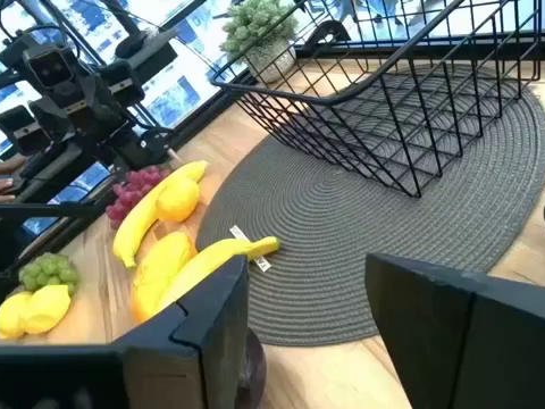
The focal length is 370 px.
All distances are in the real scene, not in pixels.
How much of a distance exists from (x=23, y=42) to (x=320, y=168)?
17.89 inches

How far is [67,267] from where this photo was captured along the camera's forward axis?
0.55 metres

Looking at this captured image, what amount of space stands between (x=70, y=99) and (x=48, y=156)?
26.10 inches

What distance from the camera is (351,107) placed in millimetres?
474

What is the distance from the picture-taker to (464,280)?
6.9 cm

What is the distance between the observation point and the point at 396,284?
0.275 feet

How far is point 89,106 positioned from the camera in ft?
1.71

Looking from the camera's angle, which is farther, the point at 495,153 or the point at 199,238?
the point at 199,238

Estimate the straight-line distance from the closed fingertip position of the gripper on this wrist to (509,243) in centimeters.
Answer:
19.4

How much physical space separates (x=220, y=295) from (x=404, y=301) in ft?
0.13

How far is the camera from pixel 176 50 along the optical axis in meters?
1.07

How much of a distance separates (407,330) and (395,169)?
0.29 metres

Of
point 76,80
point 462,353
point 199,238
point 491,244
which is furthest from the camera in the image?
point 76,80

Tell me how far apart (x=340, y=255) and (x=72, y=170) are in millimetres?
967

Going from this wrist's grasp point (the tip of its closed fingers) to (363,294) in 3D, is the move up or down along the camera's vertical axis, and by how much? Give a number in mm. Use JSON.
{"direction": "down", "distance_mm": 48}

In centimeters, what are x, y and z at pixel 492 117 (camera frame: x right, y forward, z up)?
(19.4, 32.1, 7.7)

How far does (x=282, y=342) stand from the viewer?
11.12 inches

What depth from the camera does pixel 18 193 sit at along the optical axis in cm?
97.9

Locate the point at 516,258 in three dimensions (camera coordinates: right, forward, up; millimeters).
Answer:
(158, 235, -35)

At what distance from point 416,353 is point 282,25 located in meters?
0.65

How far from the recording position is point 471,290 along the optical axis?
62 mm

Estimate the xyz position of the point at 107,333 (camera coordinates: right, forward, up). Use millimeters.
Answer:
(-188, 417, -147)

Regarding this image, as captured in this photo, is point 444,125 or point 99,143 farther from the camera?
point 99,143

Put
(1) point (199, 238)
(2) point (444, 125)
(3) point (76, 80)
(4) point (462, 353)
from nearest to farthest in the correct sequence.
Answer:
1. (4) point (462, 353)
2. (2) point (444, 125)
3. (1) point (199, 238)
4. (3) point (76, 80)

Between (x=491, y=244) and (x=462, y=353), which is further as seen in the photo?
(x=491, y=244)

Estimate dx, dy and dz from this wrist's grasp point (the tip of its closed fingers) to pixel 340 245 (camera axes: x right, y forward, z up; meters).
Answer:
(0.047, 0.210, -0.017)

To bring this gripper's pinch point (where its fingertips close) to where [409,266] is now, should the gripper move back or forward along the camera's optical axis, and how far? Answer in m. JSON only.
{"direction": "back", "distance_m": 0.022}
